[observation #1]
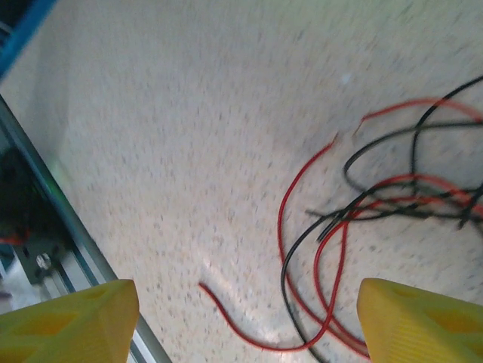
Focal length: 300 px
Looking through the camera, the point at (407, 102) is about 9 in away.
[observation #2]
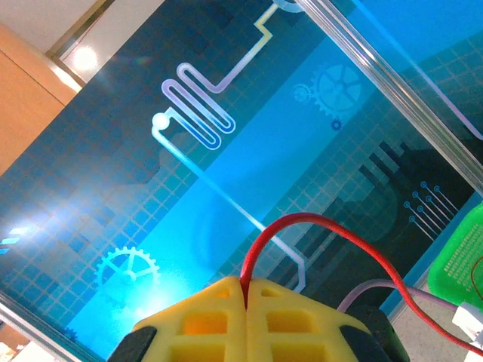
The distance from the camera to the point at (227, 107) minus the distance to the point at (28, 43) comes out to -45 in.
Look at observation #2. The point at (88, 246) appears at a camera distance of 27 in.
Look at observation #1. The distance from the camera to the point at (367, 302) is 3 in.
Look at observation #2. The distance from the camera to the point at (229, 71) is 28 in.
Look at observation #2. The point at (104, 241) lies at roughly 28 in from the camera.
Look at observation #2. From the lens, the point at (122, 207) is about 28 in away.
